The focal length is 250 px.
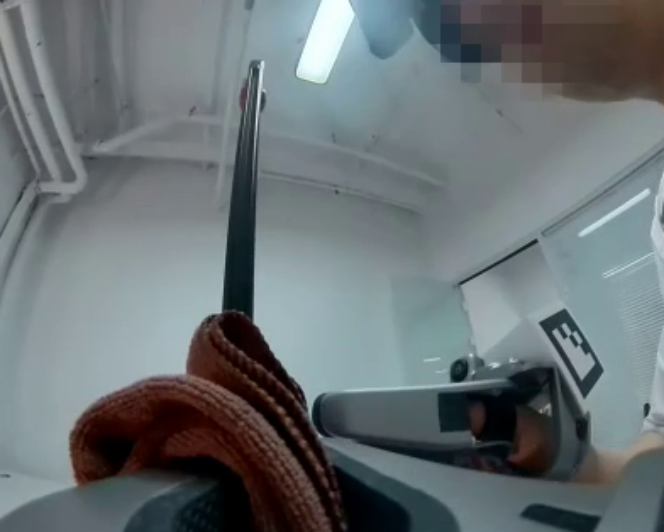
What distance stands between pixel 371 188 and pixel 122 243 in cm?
235.8

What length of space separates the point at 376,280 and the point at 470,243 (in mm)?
1033

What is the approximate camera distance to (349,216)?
263.0 centimetres

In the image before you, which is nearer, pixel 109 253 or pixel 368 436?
pixel 368 436

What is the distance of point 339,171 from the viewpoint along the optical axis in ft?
8.452

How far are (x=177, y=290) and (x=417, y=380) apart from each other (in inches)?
79.55

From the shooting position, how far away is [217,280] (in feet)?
5.865

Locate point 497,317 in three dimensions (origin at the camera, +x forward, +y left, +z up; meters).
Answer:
(2.233, -1.548, -0.420)

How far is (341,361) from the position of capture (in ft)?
6.050

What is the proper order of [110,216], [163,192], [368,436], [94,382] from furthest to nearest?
1. [163,192]
2. [110,216]
3. [94,382]
4. [368,436]

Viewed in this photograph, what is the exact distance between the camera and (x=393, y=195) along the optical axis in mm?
2843

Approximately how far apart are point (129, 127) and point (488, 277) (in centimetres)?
352.4

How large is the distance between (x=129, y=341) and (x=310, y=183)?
199.6cm

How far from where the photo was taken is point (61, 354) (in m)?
1.033

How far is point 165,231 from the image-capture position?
1.792m

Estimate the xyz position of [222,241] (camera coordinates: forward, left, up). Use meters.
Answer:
(1.965, 0.870, 0.221)

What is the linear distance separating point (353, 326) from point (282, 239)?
93.3 centimetres

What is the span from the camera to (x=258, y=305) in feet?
5.905

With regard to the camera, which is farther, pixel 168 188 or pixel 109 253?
pixel 168 188

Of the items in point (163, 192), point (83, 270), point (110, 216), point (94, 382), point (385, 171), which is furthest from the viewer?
point (385, 171)

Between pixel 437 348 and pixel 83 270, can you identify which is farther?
pixel 437 348

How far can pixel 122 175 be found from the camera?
1.854 m

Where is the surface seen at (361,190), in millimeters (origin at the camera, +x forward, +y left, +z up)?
(2629, -304, 757)
